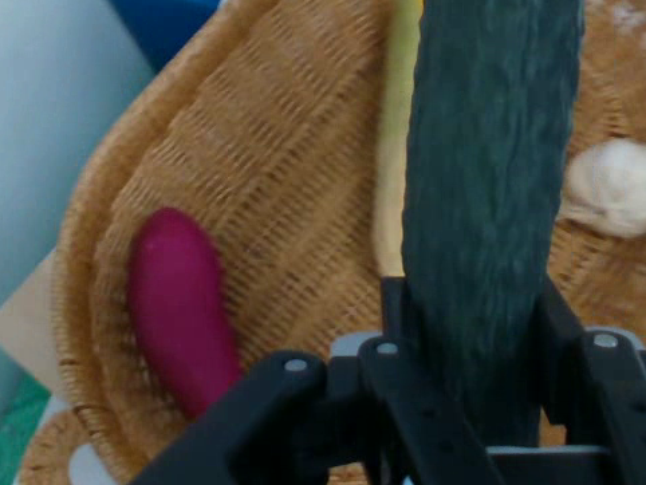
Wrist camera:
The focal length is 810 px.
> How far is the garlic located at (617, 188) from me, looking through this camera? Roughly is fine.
Around 0.39 m
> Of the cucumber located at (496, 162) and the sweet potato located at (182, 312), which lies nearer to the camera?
The cucumber
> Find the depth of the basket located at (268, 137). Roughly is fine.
Around 0.45 m
